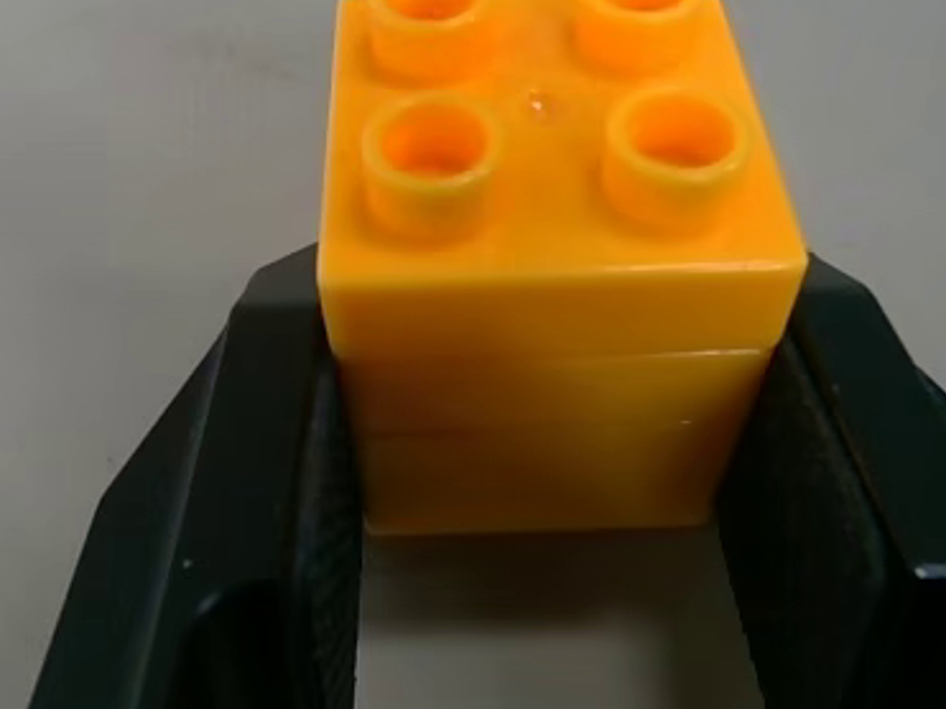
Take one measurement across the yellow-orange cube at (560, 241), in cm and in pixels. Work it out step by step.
Actual span: about 3.3 cm
Opposite edges: (321, 251), (802, 232)
Span in the image = sqrt((802 - 321)^2 + (251 - 232)^2) = 481 px
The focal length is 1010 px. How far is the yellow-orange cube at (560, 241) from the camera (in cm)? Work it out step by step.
Distance from the camera = focal length * actual span / span in the image = 1010 * 3.3 / 481 = 6.9 cm
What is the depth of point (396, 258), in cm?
6.9
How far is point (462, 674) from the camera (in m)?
0.080
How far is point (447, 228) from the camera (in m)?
0.069
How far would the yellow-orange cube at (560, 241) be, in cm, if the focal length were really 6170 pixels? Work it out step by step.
Distance from the camera = focal length * actual span / span in the image = 6170 * 3.3 / 481 = 42.3 cm
